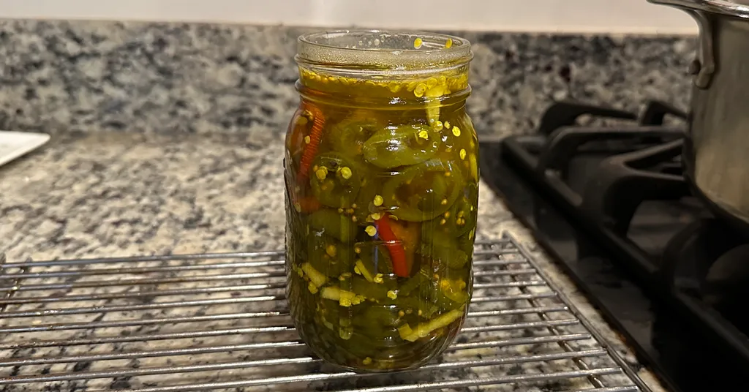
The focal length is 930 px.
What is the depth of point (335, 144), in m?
0.362
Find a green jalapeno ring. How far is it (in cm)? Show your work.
Location: (401, 145)
Opposite edges: (364, 152), (439, 140)
Size in the image = √((439 - 364)² + (152 - 140)²) = 76 px
Actual size ≈ 2.9 cm
Depth = focal length × actual size / size in the image = 930 × 2.9 / 76 = 35.5 cm
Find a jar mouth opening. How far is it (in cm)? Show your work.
Location: (382, 50)
Opposite edges: (298, 48), (469, 51)
Size in the image = √((469 - 298)² + (51 - 48)²) = 171 px
Actual size ≈ 6.8 cm
Depth = focal length × actual size / size in the image = 930 × 6.8 / 171 = 37.0 cm
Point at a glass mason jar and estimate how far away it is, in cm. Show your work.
Location: (380, 196)
Opposite edges: (377, 369), (383, 34)
Size in the image = √((383 - 377)² + (369 - 34)²) = 335 px
Actual size ≈ 13.4 cm
Depth = focal length × actual size / size in the image = 930 × 13.4 / 335 = 37.2 cm
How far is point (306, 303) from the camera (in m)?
0.383
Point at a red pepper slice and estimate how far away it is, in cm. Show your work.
Location: (312, 142)
Opposite edges: (303, 183), (317, 107)
Size in the image = √((317 - 303)² + (183 - 107)²) = 77 px
Actual size ≈ 3.1 cm
Depth = focal length × actual size / size in the image = 930 × 3.1 / 77 = 37.4 cm
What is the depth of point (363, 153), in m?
0.358
